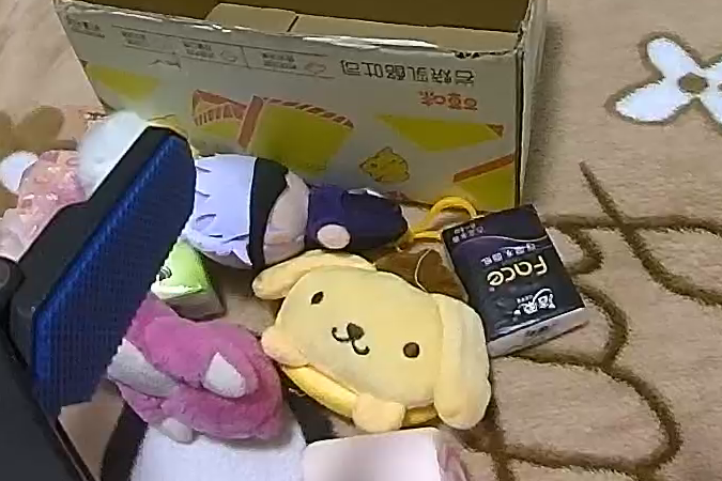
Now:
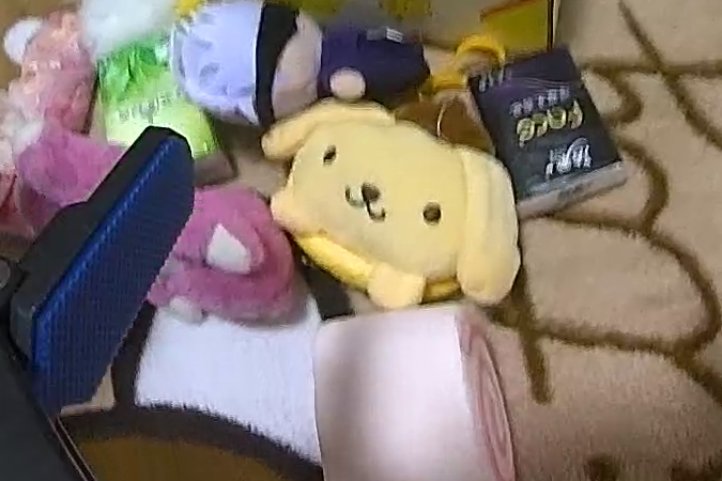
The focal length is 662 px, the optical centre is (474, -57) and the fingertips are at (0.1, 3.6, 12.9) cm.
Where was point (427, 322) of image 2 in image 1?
[408, 441]
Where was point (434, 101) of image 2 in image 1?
[411, 252]
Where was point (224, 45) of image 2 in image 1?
[219, 196]
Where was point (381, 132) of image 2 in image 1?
[364, 277]
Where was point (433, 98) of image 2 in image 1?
[411, 251]
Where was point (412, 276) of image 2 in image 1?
[393, 404]
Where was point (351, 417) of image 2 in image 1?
out of view
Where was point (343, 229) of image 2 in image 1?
[329, 362]
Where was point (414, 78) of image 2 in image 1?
[393, 233]
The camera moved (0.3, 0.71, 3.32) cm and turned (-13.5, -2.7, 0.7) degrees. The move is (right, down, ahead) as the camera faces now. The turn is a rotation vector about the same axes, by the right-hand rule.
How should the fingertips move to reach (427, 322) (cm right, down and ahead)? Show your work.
In image 1: (408, 441)
Lens distortion: too large to triangulate
Depth by eye ~ 18.2 cm
Right of the camera ~ -1.5 cm
Down from the camera ~ 11.8 cm
From the fingertips = (right, down, depth) - fingertips = (-1.5, 11.8, 18.2) - (0.1, 3.6, 12.9) = (-1.6, 8.2, 5.3) cm
Between the fingers? no
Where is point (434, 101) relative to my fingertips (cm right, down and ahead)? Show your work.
In image 1: (411, 252)
Lens distortion: too large to triangulate
Depth by eye ~ 26.1 cm
Right of the camera = (x - centre x) * depth / focal length = (434 - 474) * 26.1 / 662 = -1.6 cm
Down from the camera = (y - centre y) * depth / focal length = (101 - (-57)) * 26.1 / 662 = 6.2 cm
From the fingertips = (right, down, depth) - fingertips = (-1.6, 6.2, 26.1) - (0.1, 3.6, 12.9) = (-1.7, 2.6, 13.2) cm
Between the fingers? no
